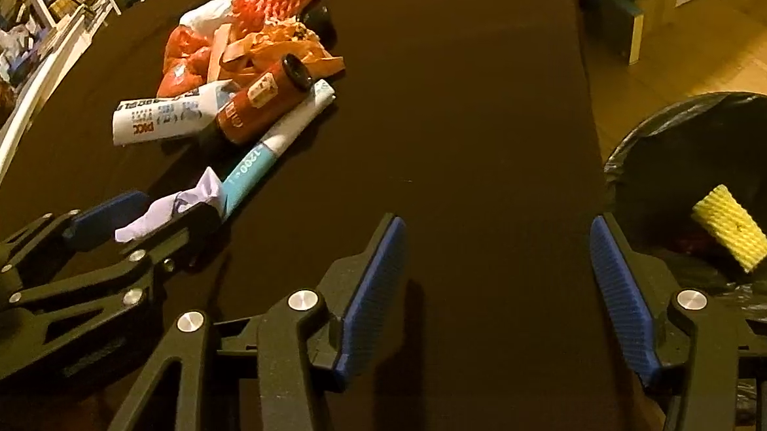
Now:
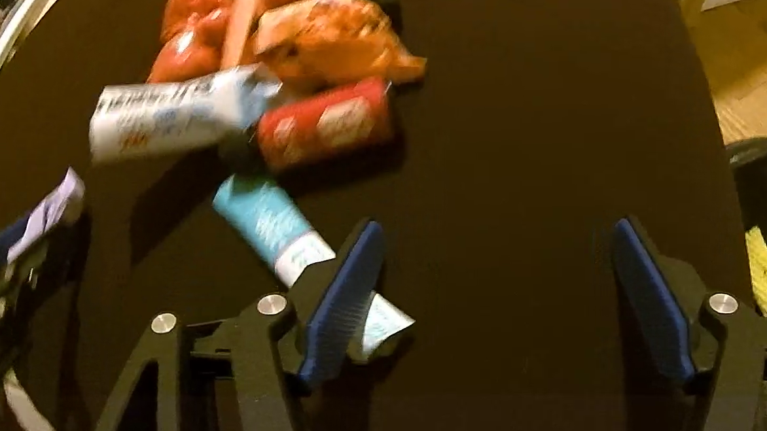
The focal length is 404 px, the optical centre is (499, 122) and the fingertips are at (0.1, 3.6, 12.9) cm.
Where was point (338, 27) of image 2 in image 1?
[277, 38]
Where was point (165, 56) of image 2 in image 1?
[167, 81]
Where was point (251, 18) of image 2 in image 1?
[225, 48]
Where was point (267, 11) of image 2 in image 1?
[235, 40]
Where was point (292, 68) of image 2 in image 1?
[249, 73]
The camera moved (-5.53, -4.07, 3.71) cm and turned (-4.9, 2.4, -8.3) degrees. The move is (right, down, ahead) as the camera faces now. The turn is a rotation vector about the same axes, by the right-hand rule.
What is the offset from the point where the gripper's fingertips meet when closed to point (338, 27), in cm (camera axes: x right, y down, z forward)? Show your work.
Match in image 1: (277, 38)
Lens distortion: too large to triangulate
Depth: about 13.6 cm
Right of the camera: about -5.9 cm
Down from the camera: about -3.4 cm
Offset = (right, down, depth) - fingertips = (-5.9, -3.4, 13.6) - (0.1, 3.6, 12.9) = (-6.0, -7.0, 0.7) cm
Between the fingers? no
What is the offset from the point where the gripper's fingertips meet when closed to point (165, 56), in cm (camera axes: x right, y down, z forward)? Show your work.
Match in image 1: (167, 81)
Lens distortion: too large to triangulate
Depth: about 14.0 cm
Right of the camera: about -15.8 cm
Down from the camera: about -3.1 cm
Offset = (right, down, depth) - fingertips = (-15.8, -3.1, 14.0) - (0.1, 3.6, 12.9) = (-15.9, -6.7, 1.1) cm
Between the fingers? no
